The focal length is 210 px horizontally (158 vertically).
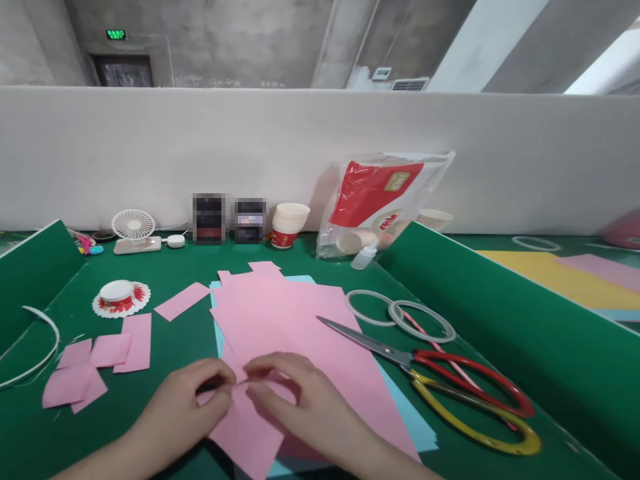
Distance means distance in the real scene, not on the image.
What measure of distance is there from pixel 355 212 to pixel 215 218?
31.5 cm

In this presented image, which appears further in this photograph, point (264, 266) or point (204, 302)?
point (264, 266)

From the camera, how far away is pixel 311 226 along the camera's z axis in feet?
2.236

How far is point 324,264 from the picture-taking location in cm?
56.1

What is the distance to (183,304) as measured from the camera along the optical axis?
319mm

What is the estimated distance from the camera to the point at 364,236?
0.590 meters

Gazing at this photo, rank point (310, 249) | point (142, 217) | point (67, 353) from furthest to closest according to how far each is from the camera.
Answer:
1. point (310, 249)
2. point (142, 217)
3. point (67, 353)

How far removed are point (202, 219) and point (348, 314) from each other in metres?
0.424

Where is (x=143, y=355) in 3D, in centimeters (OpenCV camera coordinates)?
(-22.3, 21.3, 22.4)

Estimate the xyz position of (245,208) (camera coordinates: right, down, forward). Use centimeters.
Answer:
(-17.5, -11.0, 53.1)

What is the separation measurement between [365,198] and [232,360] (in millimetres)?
426

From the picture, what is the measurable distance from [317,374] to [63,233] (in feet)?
1.625

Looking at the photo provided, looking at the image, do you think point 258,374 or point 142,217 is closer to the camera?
point 258,374

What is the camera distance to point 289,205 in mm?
503

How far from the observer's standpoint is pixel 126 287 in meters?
0.272

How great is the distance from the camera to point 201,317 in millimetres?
313

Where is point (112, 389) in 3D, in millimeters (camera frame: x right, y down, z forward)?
(-230, 243, 180)

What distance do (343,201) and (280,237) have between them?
17.1cm

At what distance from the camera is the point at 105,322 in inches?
9.45

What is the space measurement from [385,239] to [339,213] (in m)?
0.204

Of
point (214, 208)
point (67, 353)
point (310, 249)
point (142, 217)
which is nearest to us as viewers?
point (67, 353)

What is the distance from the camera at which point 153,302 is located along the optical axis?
0.987 ft

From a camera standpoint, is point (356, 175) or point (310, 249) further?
point (310, 249)
